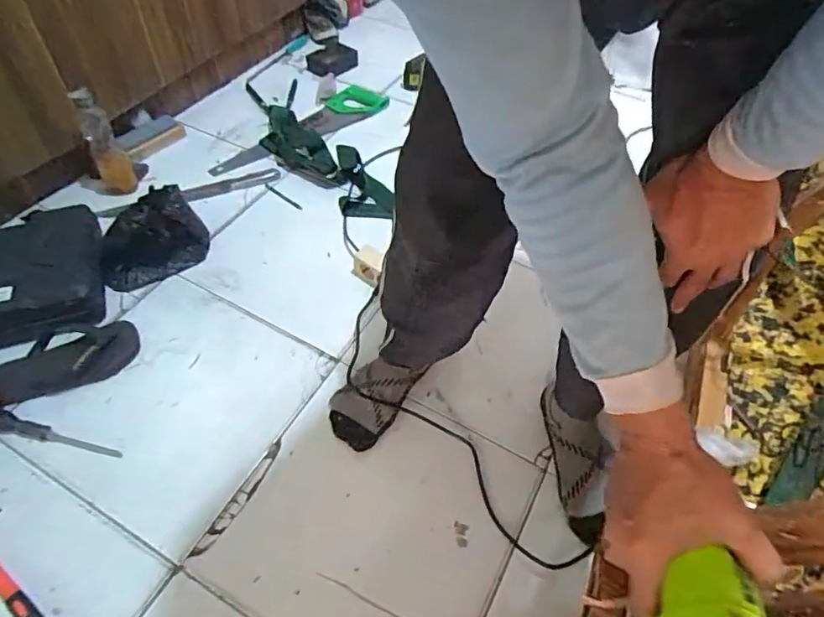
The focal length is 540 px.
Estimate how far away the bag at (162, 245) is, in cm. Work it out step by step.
Edges: (102, 277), (207, 228)
Real span ≈ 22.1 cm
Span in pixels = √((207 - 102)² + (277 - 228)²) = 116 px
Distance = focal length × real span / span in pixels = 540 × 22.1 / 116 = 102.9 cm
